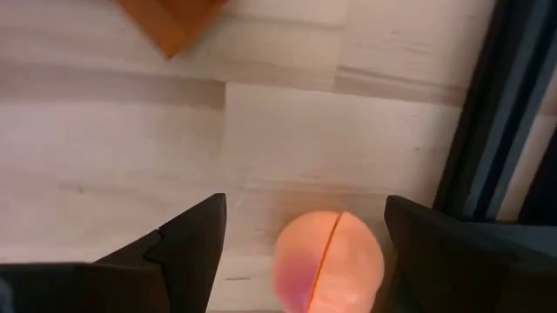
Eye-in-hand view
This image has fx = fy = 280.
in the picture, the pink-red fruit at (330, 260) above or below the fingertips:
below
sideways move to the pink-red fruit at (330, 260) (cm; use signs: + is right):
1.4
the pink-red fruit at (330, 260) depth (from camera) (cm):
12.8
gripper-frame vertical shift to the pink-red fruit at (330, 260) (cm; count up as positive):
-3.3
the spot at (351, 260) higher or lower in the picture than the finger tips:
lower
